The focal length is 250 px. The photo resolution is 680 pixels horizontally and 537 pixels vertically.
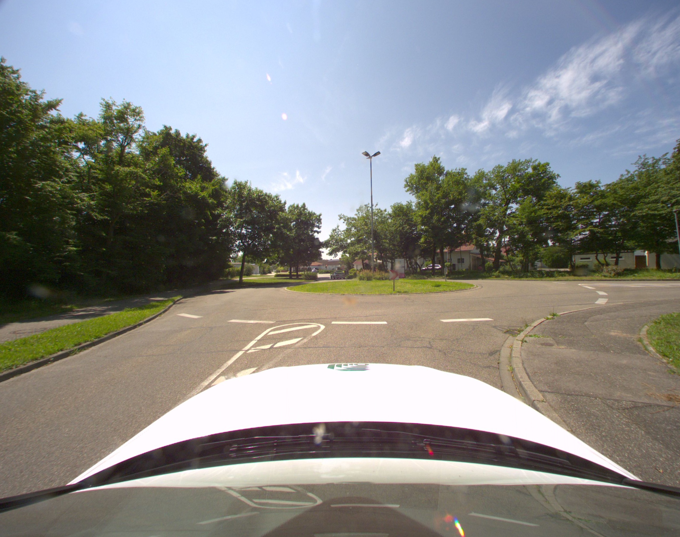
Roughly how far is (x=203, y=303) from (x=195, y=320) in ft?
14.7

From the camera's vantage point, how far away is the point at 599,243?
25.7m

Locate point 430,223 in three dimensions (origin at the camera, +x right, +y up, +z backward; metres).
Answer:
(10.00, 5.04, -29.53)

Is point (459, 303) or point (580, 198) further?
point (580, 198)

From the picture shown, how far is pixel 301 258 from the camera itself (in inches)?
1725

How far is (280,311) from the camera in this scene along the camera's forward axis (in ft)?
29.3

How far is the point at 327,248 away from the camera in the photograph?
43.2 meters

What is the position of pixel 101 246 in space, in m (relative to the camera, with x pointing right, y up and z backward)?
(-14.97, 1.25, -15.66)

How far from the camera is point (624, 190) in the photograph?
24.1 meters

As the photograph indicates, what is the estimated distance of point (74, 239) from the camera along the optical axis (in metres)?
14.4

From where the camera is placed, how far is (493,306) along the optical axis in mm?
9074

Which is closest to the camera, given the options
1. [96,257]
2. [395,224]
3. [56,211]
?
[56,211]

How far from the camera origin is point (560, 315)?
22.3 feet

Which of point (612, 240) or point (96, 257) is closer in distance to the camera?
point (96, 257)

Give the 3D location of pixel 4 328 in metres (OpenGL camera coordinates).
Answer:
(-9.46, -1.69, -7.08)

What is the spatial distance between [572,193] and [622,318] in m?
24.3

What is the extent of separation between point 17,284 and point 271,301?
40.2ft

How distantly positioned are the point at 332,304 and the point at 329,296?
2.61 metres

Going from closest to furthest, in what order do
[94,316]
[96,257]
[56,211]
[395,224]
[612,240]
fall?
[94,316]
[56,211]
[96,257]
[612,240]
[395,224]

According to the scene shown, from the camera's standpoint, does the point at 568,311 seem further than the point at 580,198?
No

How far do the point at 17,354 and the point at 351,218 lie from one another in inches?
1600

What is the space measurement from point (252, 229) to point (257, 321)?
17500mm

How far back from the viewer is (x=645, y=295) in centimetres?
1051
